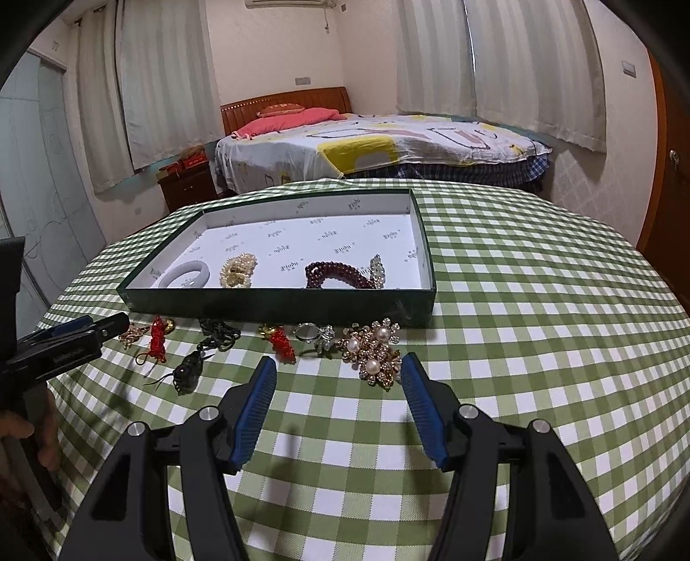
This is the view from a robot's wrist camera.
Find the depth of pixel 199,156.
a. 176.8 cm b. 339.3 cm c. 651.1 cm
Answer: a
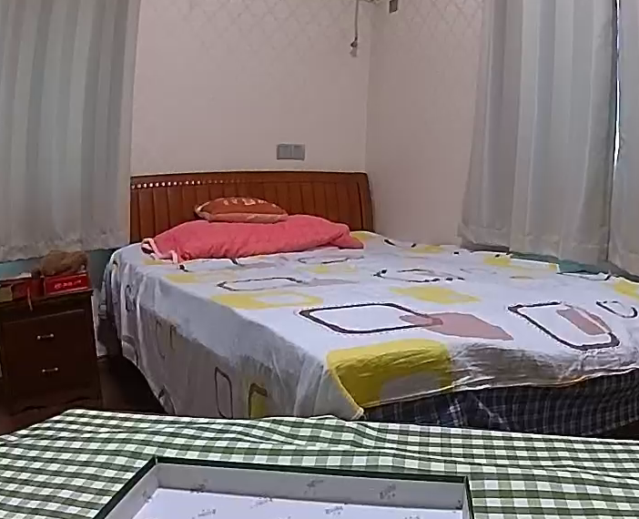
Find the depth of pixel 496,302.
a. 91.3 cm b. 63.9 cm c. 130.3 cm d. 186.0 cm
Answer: c
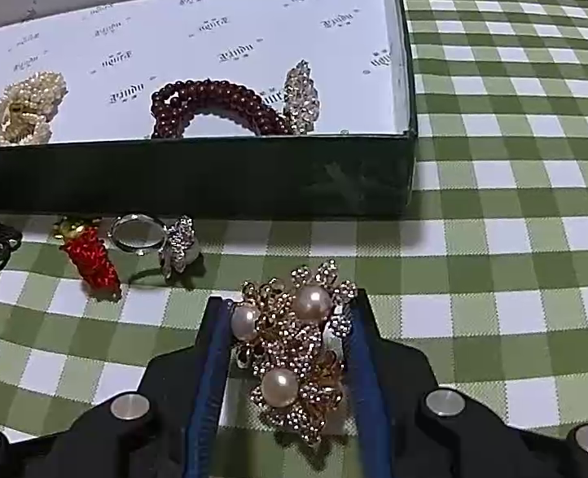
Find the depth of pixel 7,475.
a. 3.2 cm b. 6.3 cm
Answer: b
